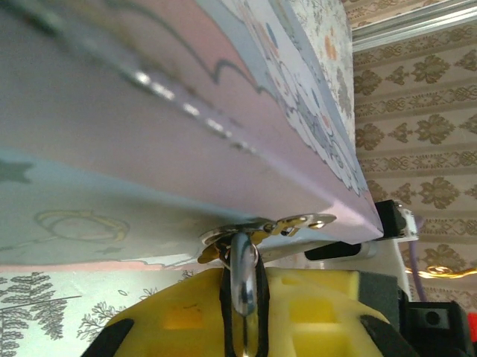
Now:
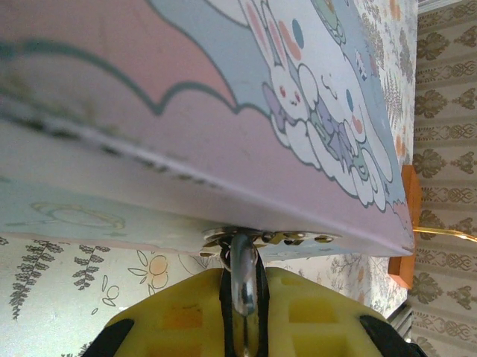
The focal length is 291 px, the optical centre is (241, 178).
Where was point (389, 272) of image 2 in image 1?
hidden
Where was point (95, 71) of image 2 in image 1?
moved
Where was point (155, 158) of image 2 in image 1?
moved
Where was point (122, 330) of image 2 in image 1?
on the gripper
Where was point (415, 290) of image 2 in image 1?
hidden
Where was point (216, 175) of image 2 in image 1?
moved
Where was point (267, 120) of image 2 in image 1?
moved
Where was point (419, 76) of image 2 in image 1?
[358, 110]
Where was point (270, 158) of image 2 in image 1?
moved
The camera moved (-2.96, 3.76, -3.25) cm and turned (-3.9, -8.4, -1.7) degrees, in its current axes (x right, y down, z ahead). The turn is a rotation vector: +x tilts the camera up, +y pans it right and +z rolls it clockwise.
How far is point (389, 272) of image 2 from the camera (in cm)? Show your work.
Match in image 1: hidden, so can't triangulate
Depth by eye ≈ 48.6 cm
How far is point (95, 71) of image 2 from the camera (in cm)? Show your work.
Match in image 1: it moved, so can't triangulate
Depth by eye ≈ 3.5 cm
